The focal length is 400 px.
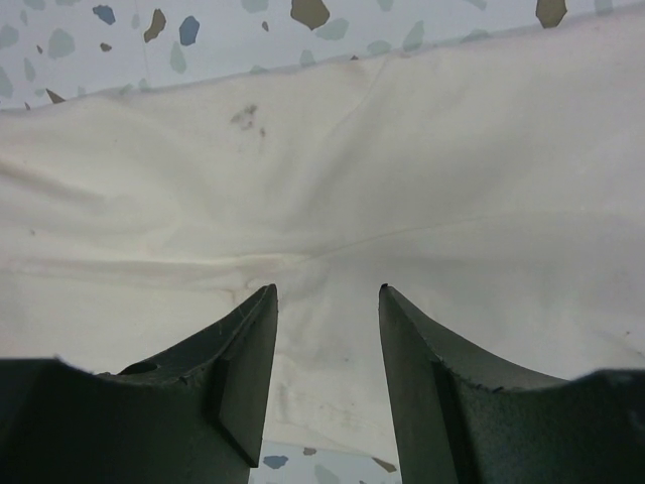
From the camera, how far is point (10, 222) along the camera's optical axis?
0.29 m

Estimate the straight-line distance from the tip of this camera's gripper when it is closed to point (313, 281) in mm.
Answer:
87

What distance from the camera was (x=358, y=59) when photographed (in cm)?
20.0

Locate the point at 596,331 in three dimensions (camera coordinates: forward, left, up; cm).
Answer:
(20.1, -13.6, -4.3)

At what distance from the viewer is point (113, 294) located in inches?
11.01

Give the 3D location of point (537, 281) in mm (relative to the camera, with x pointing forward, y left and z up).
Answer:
(203, -107, -17)

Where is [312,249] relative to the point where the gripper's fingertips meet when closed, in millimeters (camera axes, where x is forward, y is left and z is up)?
(82, 9, 17)

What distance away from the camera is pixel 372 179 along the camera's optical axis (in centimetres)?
21.3

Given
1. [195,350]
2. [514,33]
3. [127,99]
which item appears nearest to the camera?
[195,350]

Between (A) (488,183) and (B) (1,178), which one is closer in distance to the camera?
(A) (488,183)

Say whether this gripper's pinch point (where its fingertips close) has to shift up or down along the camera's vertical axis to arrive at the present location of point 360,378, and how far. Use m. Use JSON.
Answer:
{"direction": "down", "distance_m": 0.062}

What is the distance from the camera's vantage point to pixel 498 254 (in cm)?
20.5

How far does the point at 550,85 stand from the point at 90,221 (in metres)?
0.29

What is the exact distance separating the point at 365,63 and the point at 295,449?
0.25 m

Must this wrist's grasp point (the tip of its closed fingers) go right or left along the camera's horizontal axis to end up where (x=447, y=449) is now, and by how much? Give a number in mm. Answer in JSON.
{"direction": "right", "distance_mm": 21}

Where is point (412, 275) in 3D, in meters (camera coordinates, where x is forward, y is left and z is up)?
(0.220, -0.045, -0.015)

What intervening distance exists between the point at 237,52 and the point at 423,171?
0.12m

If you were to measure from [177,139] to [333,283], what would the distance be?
0.416 ft

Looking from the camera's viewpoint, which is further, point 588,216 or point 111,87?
point 111,87

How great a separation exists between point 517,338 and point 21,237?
34.3 centimetres

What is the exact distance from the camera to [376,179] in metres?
0.21

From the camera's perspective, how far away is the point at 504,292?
0.21 m

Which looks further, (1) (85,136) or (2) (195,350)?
(1) (85,136)

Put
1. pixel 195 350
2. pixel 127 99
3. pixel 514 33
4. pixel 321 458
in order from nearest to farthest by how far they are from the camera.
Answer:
pixel 195 350 < pixel 514 33 < pixel 127 99 < pixel 321 458

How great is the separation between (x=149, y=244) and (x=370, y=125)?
0.16 meters

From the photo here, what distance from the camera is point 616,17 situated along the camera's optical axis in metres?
0.17

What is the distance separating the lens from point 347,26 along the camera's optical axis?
0.649ft
